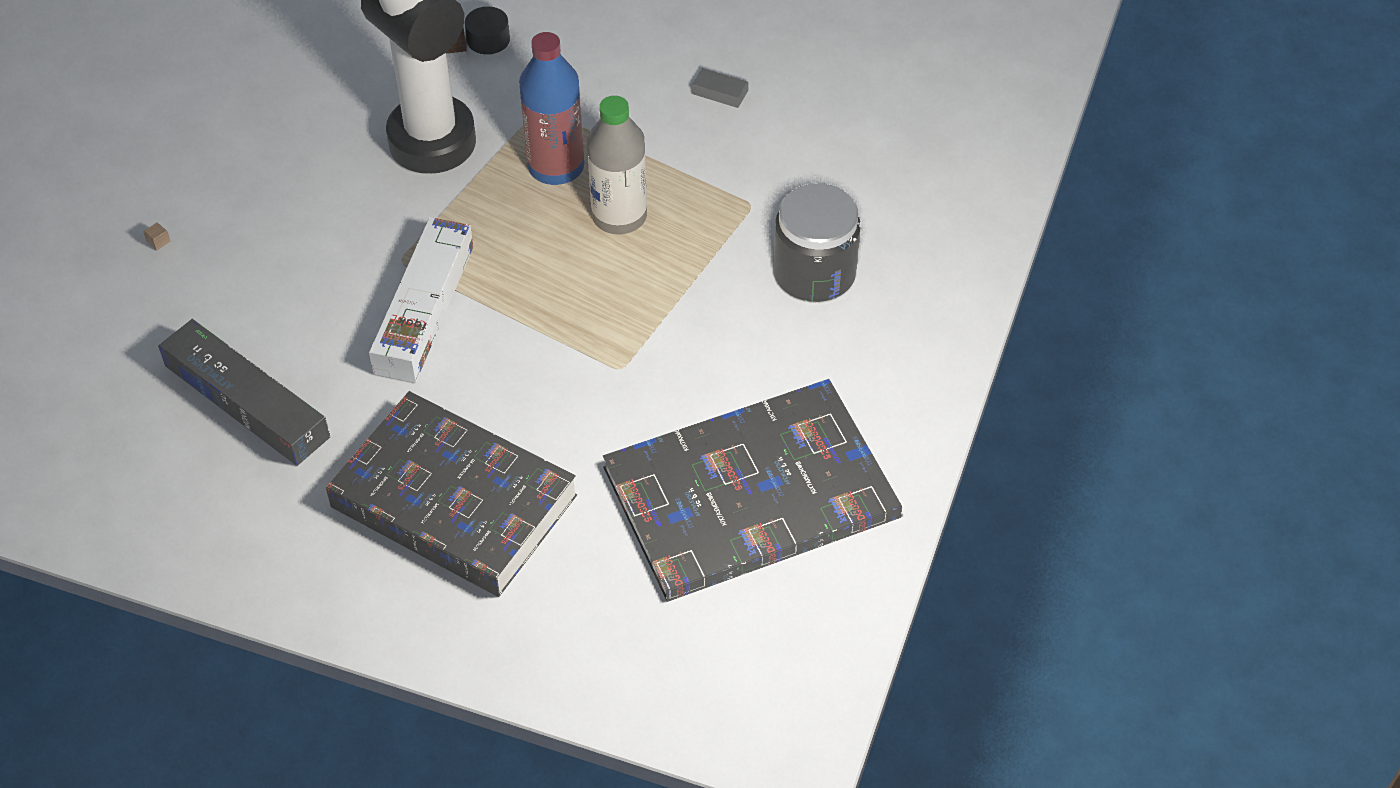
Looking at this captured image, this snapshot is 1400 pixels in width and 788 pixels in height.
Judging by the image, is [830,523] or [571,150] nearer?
[830,523]

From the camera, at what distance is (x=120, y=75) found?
234.0 cm

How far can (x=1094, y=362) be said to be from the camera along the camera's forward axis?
114.23 inches

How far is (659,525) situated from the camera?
6.382 ft

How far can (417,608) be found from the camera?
191.5 centimetres

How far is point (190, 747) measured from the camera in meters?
2.54

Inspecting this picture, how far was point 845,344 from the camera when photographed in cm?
210.3

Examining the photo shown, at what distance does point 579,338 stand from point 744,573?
331 mm

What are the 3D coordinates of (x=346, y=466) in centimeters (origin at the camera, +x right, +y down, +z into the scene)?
(-34.3, 7.0, 197.1)

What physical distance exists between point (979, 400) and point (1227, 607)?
774mm

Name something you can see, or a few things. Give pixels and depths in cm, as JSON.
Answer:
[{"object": "box", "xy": [421, 300], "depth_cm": 208.8}]

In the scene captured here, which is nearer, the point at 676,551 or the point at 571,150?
the point at 676,551

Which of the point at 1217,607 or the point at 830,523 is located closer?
the point at 830,523

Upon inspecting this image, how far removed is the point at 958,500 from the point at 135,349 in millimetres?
1160

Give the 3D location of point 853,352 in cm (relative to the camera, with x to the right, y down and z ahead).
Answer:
(15.8, -4.3, 209.7)

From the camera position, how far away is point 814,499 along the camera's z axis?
1.96m

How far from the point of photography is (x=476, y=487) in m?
1.96

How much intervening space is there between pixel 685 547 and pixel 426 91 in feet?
1.96
